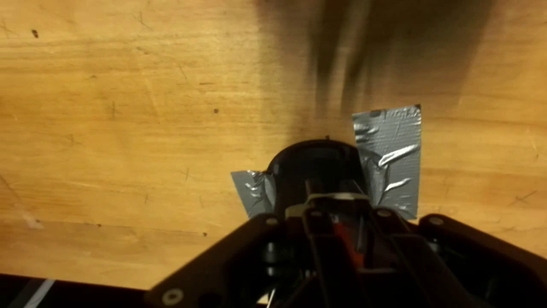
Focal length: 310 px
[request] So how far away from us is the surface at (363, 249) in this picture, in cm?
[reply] 13.1cm.
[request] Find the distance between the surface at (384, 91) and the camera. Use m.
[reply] 0.226m.
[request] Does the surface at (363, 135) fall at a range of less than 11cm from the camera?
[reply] No.
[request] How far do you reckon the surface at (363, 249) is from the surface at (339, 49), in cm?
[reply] 13.7cm.
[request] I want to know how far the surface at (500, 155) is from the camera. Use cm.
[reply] 24.4cm.
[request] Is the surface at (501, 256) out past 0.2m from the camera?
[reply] No.
